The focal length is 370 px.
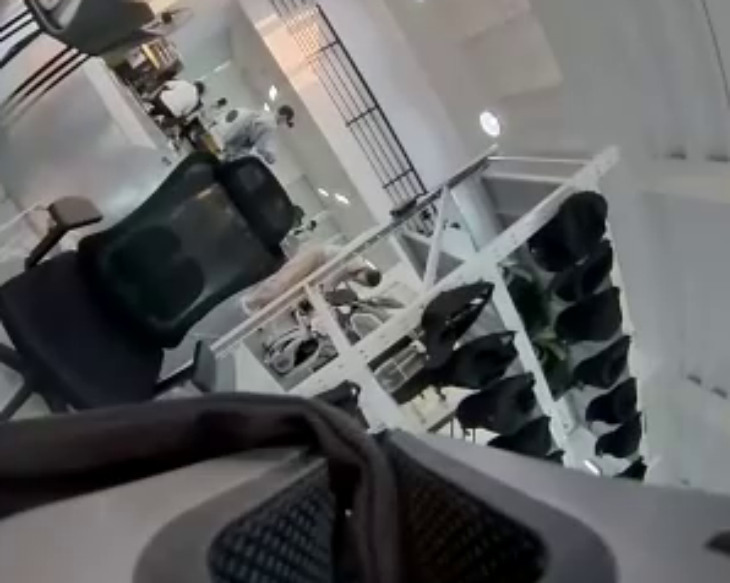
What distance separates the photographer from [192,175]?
1.270m

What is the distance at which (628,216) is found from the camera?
2154 mm

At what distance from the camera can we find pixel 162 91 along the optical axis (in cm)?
475.8

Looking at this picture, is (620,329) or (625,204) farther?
(625,204)

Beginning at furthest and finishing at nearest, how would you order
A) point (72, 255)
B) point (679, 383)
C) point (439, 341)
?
1. point (679, 383)
2. point (72, 255)
3. point (439, 341)

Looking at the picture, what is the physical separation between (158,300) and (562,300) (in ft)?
4.612

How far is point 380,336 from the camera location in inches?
37.89

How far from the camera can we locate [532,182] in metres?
1.283

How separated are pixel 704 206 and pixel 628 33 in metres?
1.026

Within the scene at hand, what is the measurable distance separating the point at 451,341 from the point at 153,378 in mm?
1020

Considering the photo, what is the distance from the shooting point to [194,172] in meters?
1.273

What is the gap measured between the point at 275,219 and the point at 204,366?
0.613 m

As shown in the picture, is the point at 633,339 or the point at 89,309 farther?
the point at 633,339

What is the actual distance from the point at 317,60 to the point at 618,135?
228.50 inches

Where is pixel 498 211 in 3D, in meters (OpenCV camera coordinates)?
(0.633, -0.370, 1.668)

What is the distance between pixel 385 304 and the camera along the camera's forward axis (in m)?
1.386

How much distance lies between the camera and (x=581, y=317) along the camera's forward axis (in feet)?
3.656

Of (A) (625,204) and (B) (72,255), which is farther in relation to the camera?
(A) (625,204)

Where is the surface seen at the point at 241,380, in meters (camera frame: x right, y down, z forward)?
(-0.460, 0.340, 1.349)

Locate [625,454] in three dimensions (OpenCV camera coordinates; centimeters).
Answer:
(120.5, 78.6, 147.5)

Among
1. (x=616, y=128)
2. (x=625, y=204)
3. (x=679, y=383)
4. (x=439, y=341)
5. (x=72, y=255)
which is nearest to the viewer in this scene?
(x=439, y=341)

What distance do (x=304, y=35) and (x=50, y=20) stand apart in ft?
19.033

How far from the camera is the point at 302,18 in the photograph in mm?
5603
